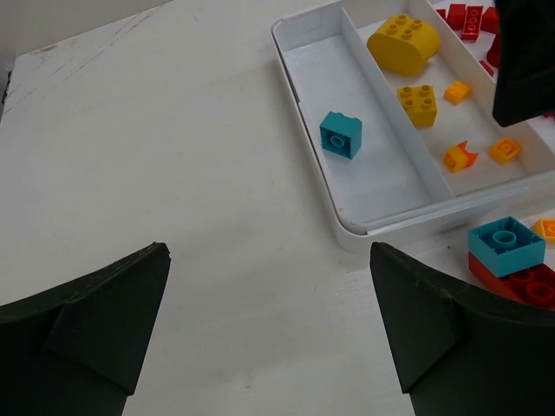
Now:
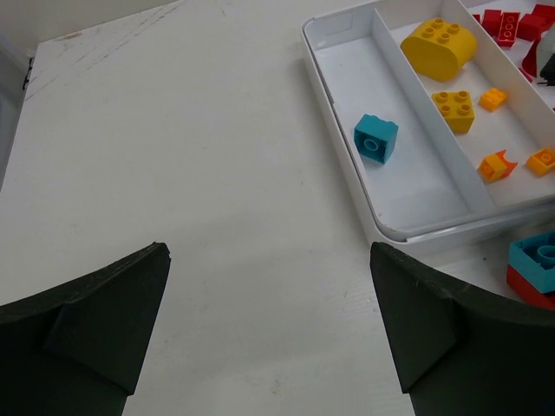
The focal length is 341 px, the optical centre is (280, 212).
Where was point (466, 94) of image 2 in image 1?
[428, 88]
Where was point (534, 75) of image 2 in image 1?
[497, 67]
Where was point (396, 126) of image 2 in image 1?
[360, 122]
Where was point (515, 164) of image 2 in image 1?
[476, 154]
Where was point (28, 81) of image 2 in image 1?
[6, 94]
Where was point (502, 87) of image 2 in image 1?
[465, 79]
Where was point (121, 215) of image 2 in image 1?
[99, 221]
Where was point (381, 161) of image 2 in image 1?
[349, 157]
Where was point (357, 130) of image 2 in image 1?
[322, 127]
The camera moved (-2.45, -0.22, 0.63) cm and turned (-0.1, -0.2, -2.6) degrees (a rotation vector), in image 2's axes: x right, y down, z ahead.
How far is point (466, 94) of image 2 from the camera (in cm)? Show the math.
In image 1: (428, 88)
Lens distortion: small
With the camera's turn undone = (428, 88) rotated by (0.1, 0.2, 2.6) degrees = (435, 94)
Disparity in x = 435 − 466 = -31 px
Pixels from centre = 435 − 280 = 155 px
Depth = (focal length × move right − pixels from centre × move ahead) ÷ disparity = (341 × (-2.45) − 155 × 0.63) ÷ (-31) = (-835.45 − 97.65) ÷ (-31) = -933.1 ÷ (-31) = 30.1 cm
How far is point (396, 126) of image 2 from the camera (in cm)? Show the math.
In image 1: (360, 122)
Lens distortion: small
With the camera's turn undone = (360, 122) rotated by (0.1, 0.2, 2.6) degrees = (365, 125)
Disparity in x = 365 − 396 = -31 px
Pixels from centre = 365 − 280 = 85 px
Depth = (focal length × move right − pixels from centre × move ahead) ÷ disparity = (341 × (-2.45) − 85 × 0.63) ÷ (-31) = (-835.45 − 53.55) ÷ (-31) = -889 ÷ (-31) = 28.7 cm
